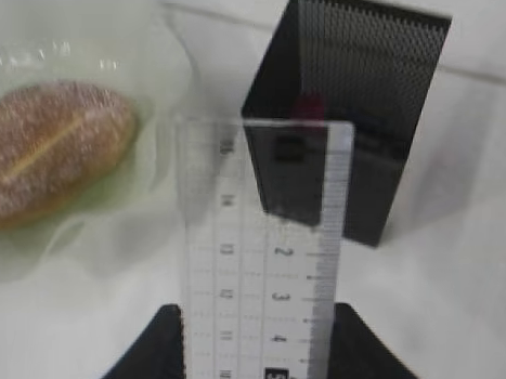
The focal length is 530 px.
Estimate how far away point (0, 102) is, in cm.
29.1
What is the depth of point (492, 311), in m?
0.286
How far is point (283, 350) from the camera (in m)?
0.107
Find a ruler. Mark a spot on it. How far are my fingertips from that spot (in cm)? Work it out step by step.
Where the fingertips would meet: at (251, 319), depth ≈ 12.1 cm
Ruler: at (260, 271), depth ≈ 9.9 cm
Ahead = object depth - fingertip depth = 9.9 - 12.1 = -2.2 cm
Right of the fingertips ≈ 0.2 cm
Down from the fingertips ≈ -1.4 cm
Total distance = √(ahead² + right² + down²) = √((-2.2)² + 0.2² + (-1.4)²) = 2.6 cm
